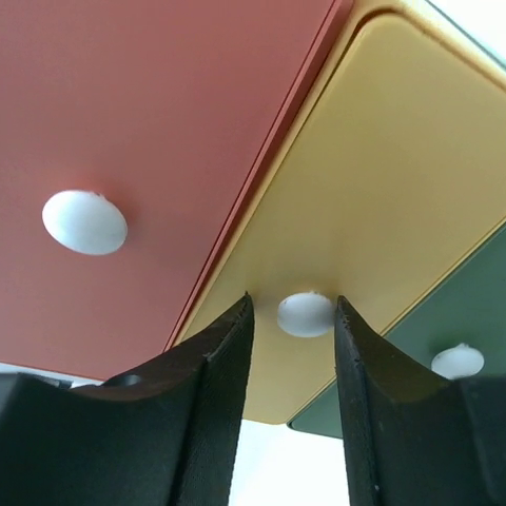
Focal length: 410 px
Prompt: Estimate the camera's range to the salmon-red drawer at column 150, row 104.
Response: 10.0 cm

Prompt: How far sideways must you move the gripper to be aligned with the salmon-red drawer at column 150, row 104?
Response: 3.3 cm left

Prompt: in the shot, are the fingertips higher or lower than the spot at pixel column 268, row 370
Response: higher

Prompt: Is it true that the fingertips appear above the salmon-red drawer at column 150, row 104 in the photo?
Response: no

